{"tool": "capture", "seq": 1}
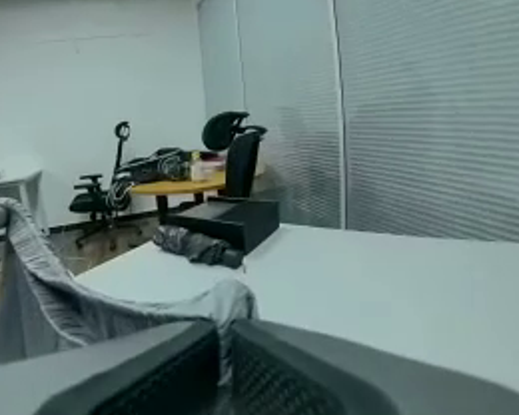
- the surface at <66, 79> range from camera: 2.49 m.
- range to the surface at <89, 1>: 2.36 m.
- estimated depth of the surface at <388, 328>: 0.43 m.
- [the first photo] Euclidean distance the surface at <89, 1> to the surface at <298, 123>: 2.67 m.
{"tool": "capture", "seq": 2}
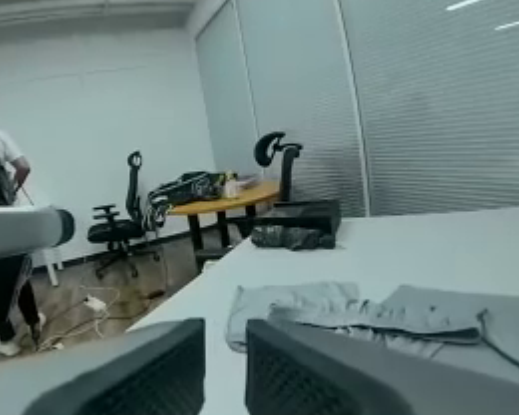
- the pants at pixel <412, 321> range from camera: 0.46 m.
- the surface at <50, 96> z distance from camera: 2.52 m.
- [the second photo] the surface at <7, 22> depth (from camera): 1.90 m.
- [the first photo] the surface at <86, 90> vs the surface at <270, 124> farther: The surface at <86, 90>.
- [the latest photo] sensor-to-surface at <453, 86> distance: 1.03 m.
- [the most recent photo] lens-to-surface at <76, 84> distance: 2.62 m.
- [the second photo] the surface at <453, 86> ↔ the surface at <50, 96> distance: 3.33 m.
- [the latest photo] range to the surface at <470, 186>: 1.10 m.
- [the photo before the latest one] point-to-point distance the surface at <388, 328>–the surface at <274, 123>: 1.53 m.
